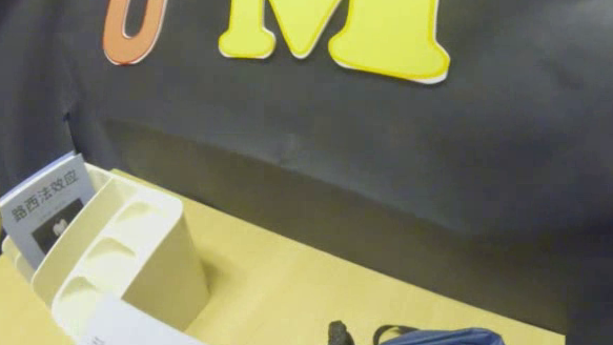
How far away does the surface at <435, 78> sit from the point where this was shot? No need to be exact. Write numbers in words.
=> thirty-five centimetres
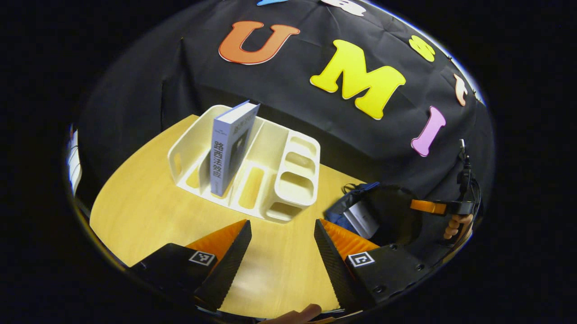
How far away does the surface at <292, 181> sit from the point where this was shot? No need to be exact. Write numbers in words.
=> thirty-three centimetres
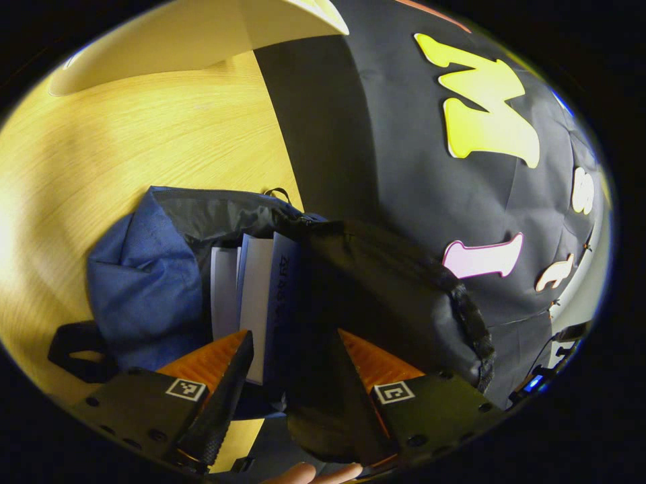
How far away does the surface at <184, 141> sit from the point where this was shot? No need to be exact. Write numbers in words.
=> sixteen centimetres
